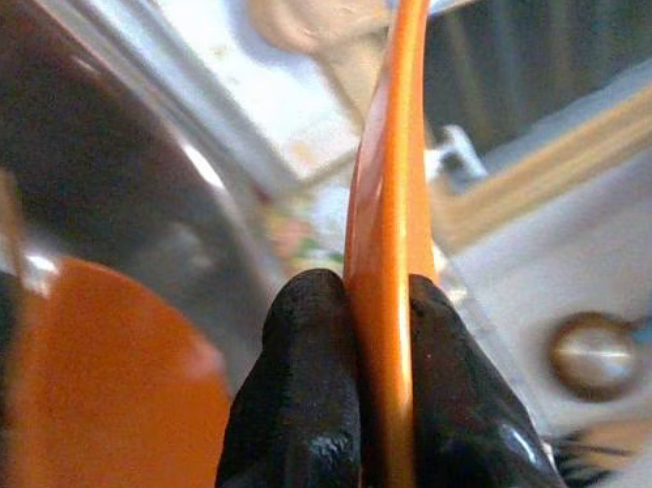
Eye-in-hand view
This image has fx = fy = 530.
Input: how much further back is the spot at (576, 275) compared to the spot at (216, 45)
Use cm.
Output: 49.8 centimetres farther.
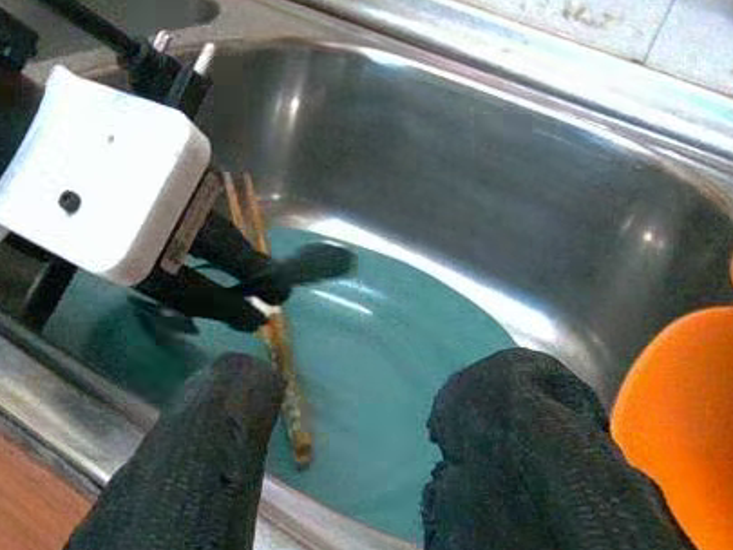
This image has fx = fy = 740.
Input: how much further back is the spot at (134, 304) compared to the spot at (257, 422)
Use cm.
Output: 27.4 centimetres farther.
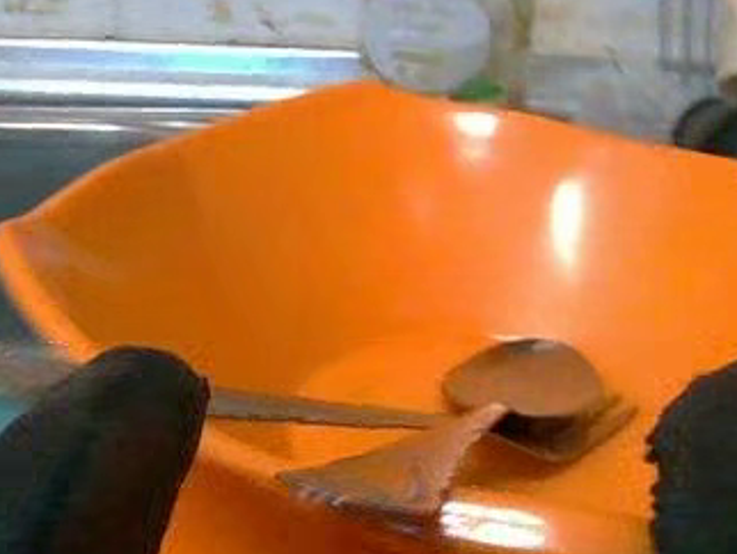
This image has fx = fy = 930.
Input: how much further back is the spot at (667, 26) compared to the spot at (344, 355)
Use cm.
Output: 27.5 centimetres farther.
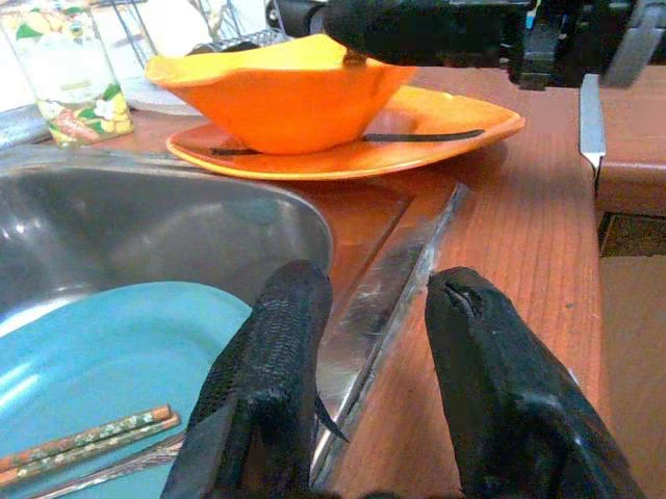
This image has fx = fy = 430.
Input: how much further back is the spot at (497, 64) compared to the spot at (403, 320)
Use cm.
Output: 2.6 centimetres farther.
